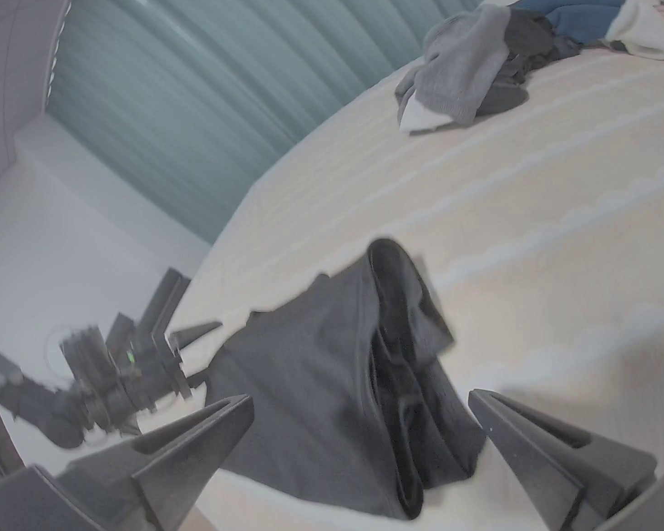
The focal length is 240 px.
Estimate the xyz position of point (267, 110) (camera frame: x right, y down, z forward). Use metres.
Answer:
(-0.448, -1.043, 1.430)

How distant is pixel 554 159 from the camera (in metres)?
0.133

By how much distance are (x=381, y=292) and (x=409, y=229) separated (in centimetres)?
8.4

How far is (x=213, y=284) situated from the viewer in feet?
2.125

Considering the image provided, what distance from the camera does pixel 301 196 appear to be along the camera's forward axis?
51.0 centimetres

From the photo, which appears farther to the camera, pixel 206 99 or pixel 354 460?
pixel 206 99

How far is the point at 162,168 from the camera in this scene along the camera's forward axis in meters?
1.847

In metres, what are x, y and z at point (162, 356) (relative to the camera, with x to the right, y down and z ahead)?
(-0.210, 0.107, 0.245)

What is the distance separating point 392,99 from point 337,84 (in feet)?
3.190

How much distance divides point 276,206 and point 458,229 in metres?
0.533

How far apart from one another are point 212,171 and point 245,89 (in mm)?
769

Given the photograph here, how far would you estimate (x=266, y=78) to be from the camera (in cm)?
126.5

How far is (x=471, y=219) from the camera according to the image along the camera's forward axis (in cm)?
16.4

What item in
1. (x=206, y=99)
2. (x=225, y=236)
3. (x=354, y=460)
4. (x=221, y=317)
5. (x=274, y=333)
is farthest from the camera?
(x=206, y=99)

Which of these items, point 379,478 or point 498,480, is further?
point 379,478

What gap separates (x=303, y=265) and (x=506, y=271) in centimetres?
23.8

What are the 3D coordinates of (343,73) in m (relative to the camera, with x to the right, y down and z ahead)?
(0.044, -1.145, 1.190)

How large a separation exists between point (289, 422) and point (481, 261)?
7.32 inches

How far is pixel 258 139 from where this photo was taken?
159.7cm

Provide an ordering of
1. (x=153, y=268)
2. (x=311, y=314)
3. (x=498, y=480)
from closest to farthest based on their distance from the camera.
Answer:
(x=498, y=480)
(x=311, y=314)
(x=153, y=268)

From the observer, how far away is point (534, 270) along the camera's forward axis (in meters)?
0.110

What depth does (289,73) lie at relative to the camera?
1230 millimetres

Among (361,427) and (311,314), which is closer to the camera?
(361,427)
